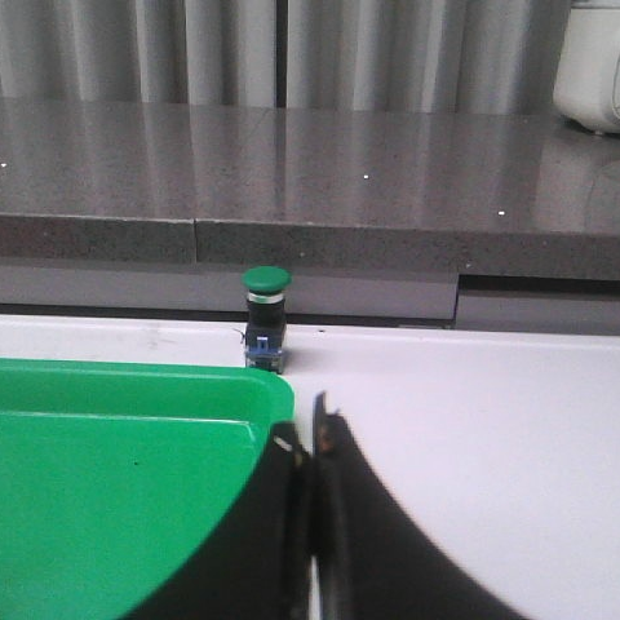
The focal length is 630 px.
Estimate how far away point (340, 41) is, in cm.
106.7
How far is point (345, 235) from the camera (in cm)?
52.3
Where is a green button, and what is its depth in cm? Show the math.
Location: (266, 280)
Endpoints: (242, 280), (291, 280)
Size in pixels = 291 - 242 = 49 px
True size ≈ 3.6 cm
Distance = focal length × true size / size in pixels = 630 × 3.6 / 49 = 46.3 cm
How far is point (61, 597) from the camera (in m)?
0.303
